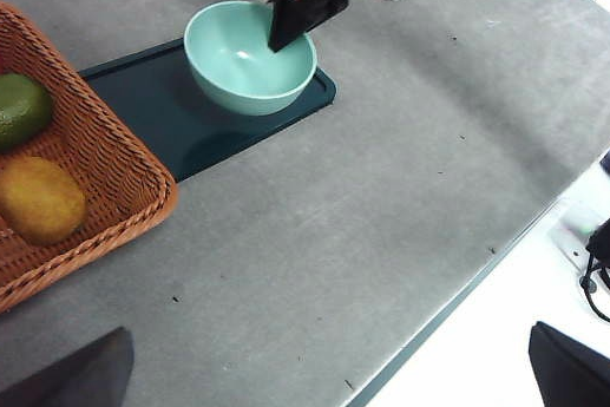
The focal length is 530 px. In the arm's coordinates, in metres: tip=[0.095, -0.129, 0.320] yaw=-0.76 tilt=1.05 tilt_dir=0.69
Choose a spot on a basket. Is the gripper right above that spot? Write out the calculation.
Basket: pixel (111, 151)
Where the gripper would land: below the image
Error right in the image: about -0.140 m
Error up in the image: about 0.269 m
Image right, in the arm's axes = (cos(yaw), sin(yaw)) = (cos(-0.76), sin(-0.76)) = (0.725, -0.689)
Image up, in the arm's axes = (-sin(yaw), cos(yaw)) = (0.689, 0.725)
Move = error right * image right + error up * image up = -0.140 * (0.725, -0.689) + 0.269 * (0.689, 0.725) = (0.084, 0.291) m
Target = tip + move = (0.095, -0.129) + (0.084, 0.291) = (0.179, 0.162) m
Length of the move = sqrt(0.084^2 + 0.291^2) = 0.303 m
Lined up (within 0.02 m)? 0.303 >= 0.02, so no
